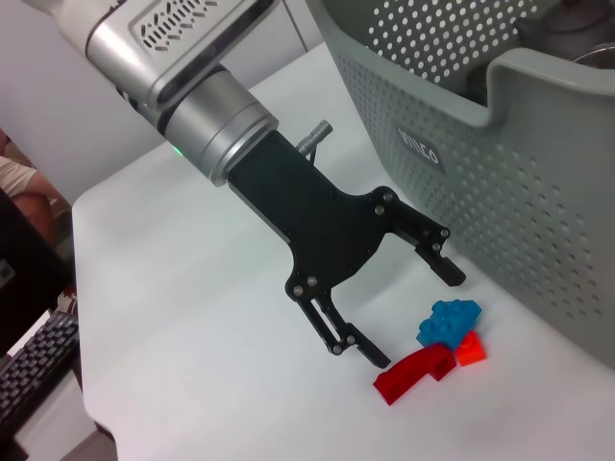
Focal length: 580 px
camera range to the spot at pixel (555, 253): 264 millimeters
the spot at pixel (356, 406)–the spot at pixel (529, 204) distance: 169 millimeters
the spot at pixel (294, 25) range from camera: 772 millimeters
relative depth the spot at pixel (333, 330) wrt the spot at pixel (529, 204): 139 millimeters
